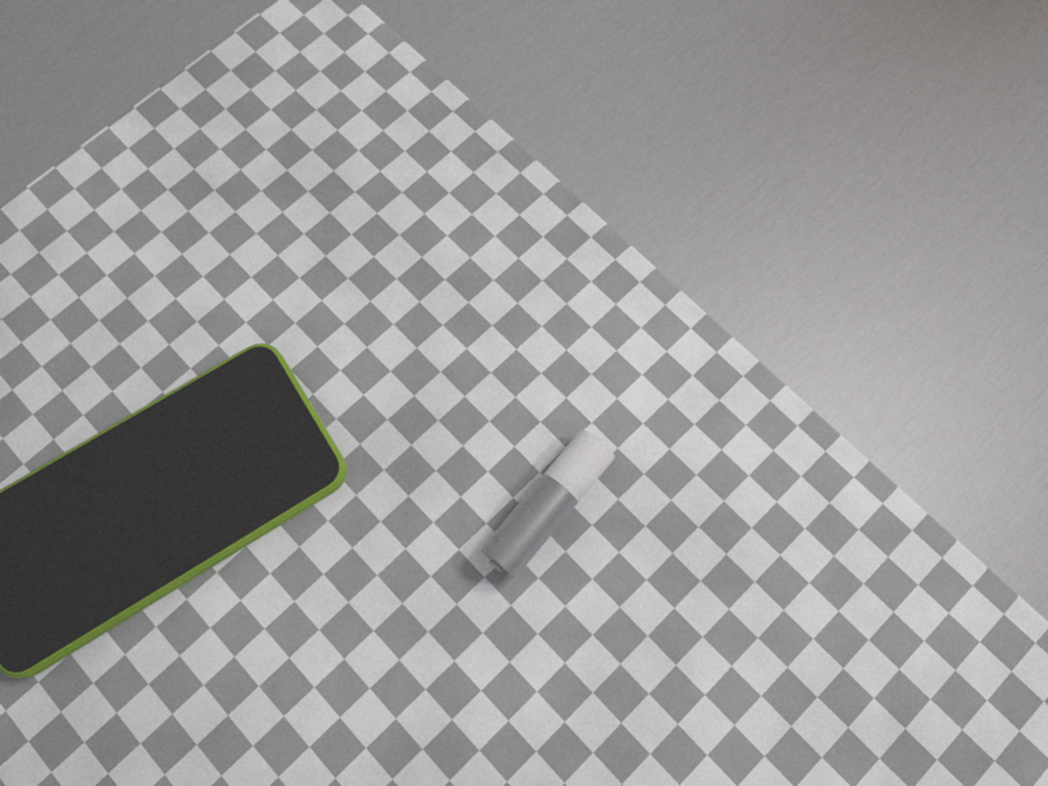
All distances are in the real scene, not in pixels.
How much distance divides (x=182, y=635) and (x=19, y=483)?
0.309ft

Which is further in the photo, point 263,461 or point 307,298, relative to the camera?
point 307,298

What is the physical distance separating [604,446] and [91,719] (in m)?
0.230

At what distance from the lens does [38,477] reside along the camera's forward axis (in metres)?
0.373

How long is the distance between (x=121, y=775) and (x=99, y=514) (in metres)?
0.102

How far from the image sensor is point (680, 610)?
36.3cm

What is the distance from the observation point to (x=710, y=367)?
393mm

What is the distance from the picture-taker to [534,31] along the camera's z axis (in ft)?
4.633

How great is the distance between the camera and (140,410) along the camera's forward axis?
1.254ft

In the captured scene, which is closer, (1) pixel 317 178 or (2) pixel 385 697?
(2) pixel 385 697

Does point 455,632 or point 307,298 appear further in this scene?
point 307,298

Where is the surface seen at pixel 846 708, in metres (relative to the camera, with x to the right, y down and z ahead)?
(0.126, 0.124, 0.351)

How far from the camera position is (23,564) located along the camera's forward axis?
0.363 metres

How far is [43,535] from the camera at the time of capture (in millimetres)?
366

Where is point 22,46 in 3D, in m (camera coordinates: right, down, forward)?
(-0.790, -0.545, 1.413)

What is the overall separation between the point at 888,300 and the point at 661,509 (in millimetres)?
1024

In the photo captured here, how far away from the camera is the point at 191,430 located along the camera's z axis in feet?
1.242
